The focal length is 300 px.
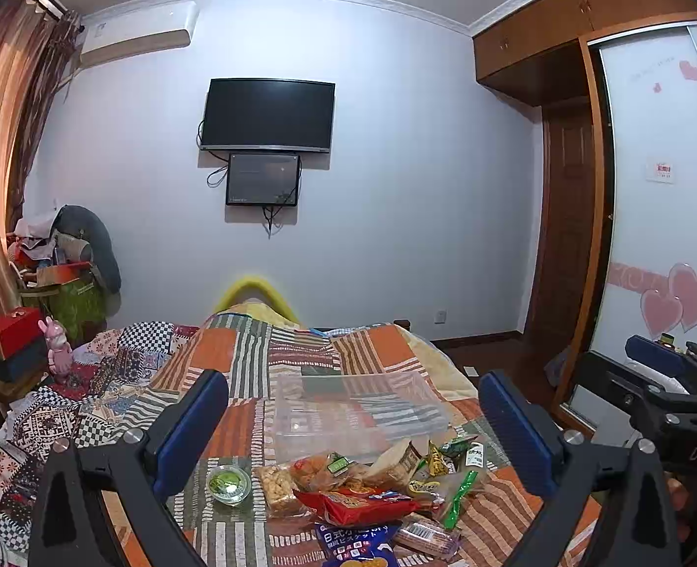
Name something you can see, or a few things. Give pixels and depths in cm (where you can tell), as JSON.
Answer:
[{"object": "sliding wardrobe", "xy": [665, 223]}, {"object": "clear plastic bin", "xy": [354, 413]}, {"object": "red bag", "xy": [362, 505], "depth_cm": 23.9}, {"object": "pink toy rabbit", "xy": [56, 349]}, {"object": "small green cup", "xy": [229, 484], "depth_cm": 29.8}, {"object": "blue cracker bag", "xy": [360, 564]}]

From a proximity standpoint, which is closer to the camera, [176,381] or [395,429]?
[395,429]

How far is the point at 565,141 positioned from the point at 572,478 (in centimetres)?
257.3

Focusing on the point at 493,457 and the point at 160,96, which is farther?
the point at 160,96

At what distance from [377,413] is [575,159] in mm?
2293

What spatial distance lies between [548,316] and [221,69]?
9.344 ft

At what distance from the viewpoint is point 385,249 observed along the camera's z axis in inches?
74.05

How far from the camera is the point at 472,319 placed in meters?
2.209

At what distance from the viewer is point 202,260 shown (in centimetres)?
160.4

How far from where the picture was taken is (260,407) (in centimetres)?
52.9

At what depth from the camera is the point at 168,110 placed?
1.331 meters

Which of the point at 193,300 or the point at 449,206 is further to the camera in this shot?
the point at 449,206

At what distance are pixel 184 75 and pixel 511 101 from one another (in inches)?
93.07

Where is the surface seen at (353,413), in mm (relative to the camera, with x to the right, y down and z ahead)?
(8, 240, 525)

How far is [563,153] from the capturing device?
1738mm

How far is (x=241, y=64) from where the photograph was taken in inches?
54.12

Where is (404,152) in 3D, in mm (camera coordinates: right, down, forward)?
(347, -826, 1758)

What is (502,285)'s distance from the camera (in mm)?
2208
